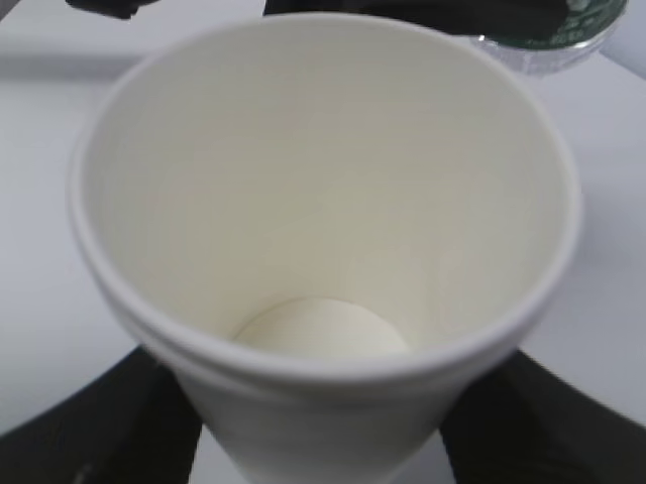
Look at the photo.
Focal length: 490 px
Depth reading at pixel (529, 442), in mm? 67 millimetres.
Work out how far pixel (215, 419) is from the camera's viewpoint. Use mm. 87 millimetres.
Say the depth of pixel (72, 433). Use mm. 67 millimetres.
